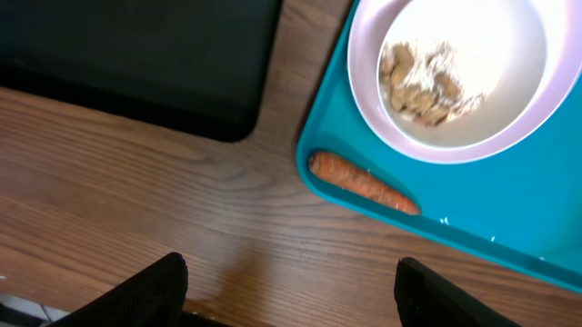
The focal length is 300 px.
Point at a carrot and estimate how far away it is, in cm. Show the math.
Pixel: (332, 168)
Opposite edges: (360, 195), (370, 175)
Apparent span = sqrt((370 - 360)^2 + (195 - 175)^2) = 22 px
Actual span: about 2.1 cm
Depth = focal length * actual span / apparent span = 300 * 2.1 / 22 = 28.6 cm
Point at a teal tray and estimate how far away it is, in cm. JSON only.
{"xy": [500, 203], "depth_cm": 29.7}
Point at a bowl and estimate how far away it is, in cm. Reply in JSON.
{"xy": [556, 17], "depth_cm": 23.1}
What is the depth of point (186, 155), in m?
0.295
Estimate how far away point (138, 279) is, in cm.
7.2
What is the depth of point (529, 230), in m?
0.305
